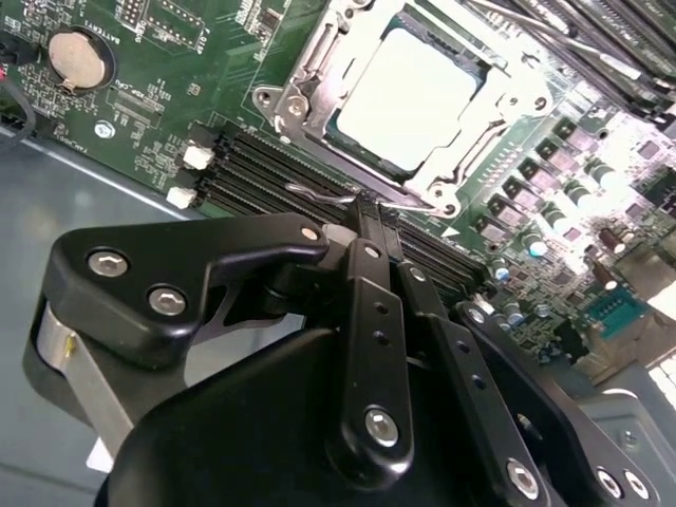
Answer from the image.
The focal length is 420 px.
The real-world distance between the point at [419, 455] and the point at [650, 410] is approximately eighteen centimetres.
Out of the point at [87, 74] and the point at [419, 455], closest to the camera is the point at [419, 455].
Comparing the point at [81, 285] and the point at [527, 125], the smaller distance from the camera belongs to the point at [81, 285].
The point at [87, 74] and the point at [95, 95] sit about one centimetre from each other.
